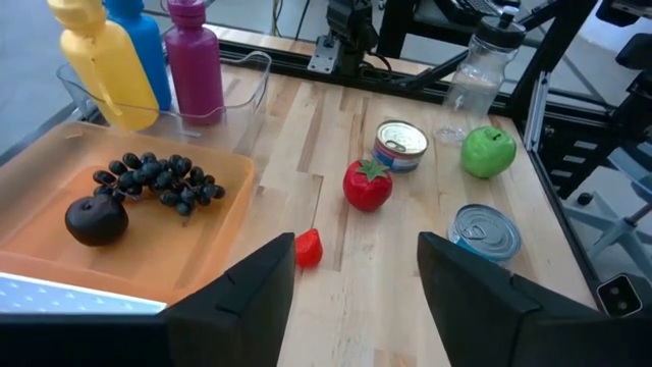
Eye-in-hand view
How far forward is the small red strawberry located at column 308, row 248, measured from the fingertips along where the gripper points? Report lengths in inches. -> 8.9 in.
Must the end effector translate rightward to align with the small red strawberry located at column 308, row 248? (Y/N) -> N.
